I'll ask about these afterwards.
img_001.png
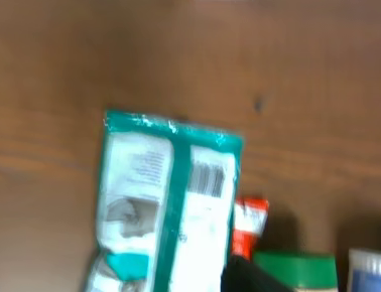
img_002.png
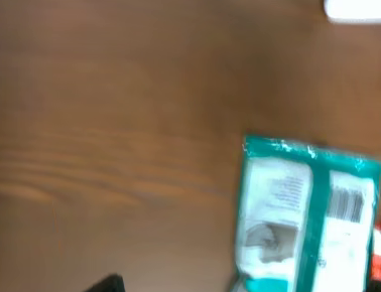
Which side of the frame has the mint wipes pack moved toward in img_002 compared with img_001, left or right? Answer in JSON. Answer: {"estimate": "right"}
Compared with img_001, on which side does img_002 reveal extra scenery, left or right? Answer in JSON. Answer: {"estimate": "left"}
